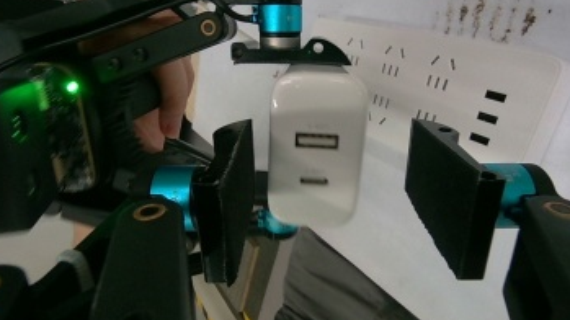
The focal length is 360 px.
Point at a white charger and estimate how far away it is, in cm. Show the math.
Location: (319, 102)
Edge pixels: (269, 141), (363, 149)
Size in pixels = √((363 - 269)² + (149 - 141)²) = 94 px
Actual size ≈ 3.4 cm
Depth = focal length · actual size / size in pixels = 360 · 3.4 / 94 = 13.0 cm
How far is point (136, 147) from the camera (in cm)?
15.0
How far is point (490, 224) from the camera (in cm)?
7.7
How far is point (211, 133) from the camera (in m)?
0.574
